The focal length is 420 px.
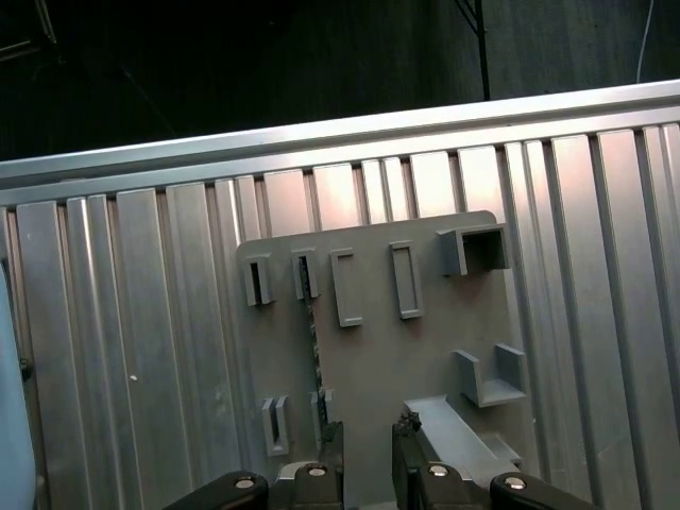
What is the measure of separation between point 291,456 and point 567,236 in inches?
11.21

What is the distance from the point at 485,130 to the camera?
34.5 centimetres

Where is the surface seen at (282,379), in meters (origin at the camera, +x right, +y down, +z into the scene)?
(-0.044, 0.093, 0.328)

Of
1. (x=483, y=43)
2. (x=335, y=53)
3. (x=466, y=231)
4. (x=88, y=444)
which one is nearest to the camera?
(x=466, y=231)

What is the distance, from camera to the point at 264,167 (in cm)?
33.8

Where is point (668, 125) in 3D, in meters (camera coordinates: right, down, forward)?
(0.278, -0.114, 0.351)

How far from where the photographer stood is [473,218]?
0.337 metres

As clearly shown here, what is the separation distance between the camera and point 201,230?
33.5 cm

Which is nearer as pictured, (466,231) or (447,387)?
(466,231)

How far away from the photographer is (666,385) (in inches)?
13.56

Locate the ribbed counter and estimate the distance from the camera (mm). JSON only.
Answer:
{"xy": [159, 318], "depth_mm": 332}

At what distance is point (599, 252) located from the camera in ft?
1.131

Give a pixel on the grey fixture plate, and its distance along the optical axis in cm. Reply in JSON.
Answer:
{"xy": [425, 350], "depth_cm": 33.2}

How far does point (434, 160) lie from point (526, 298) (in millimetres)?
135

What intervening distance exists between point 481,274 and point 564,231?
0.080 meters

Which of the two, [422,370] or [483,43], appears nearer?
[422,370]

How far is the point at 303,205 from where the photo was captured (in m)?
0.338

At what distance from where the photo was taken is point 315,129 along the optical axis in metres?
0.339

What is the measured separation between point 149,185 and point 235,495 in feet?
0.969
